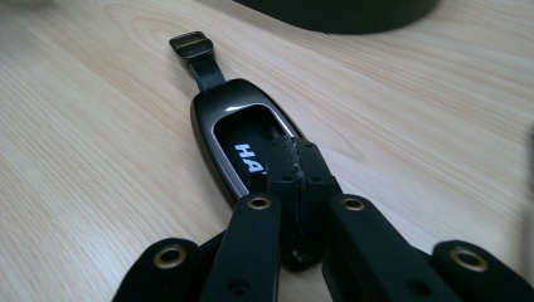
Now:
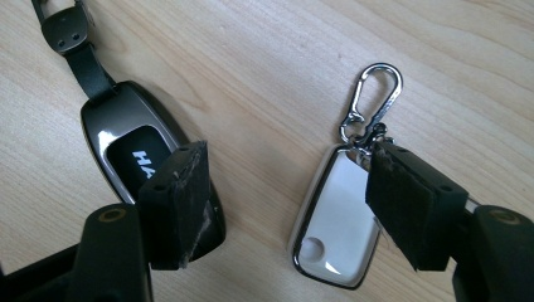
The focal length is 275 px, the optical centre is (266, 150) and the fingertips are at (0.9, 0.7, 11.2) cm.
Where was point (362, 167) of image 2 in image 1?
out of view
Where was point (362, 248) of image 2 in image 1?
out of view
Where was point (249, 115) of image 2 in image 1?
[413, 167]
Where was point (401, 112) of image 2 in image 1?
out of view
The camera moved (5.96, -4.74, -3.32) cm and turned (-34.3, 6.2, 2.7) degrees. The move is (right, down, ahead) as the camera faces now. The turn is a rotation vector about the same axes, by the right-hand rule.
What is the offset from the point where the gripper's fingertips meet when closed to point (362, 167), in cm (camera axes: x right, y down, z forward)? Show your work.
In image 1: out of view, so can't triangulate
Estimated depth ≈ 13.7 cm
Right of the camera = (x − centre x) × depth / focal length = (362 − 266) × 13.7 / 275 = 4.8 cm
Down from the camera = (y − centre y) × depth / focal length = (167 − 150) × 13.7 / 275 = 0.8 cm
From the fingertips = (right, down, depth) − fingertips = (4.8, 0.8, 13.7) − (0.9, 0.7, 11.2) = (3.9, 0.1, 2.5) cm
Between the fingers? no
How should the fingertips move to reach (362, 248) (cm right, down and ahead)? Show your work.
In image 1: out of view, so can't triangulate
Estimated depth ≈ 13.6 cm
Right of the camera = (x − centre x) × depth / focal length = (362 − 266) × 13.6 / 275 = 4.7 cm
Down from the camera = (y − centre y) × depth / focal length = (248 − 150) × 13.6 / 275 = 4.8 cm
From the fingertips = (right, down, depth) − fingertips = (4.7, 4.8, 13.6) − (0.9, 0.7, 11.2) = (3.8, 4.1, 2.4) cm
Between the fingers? no
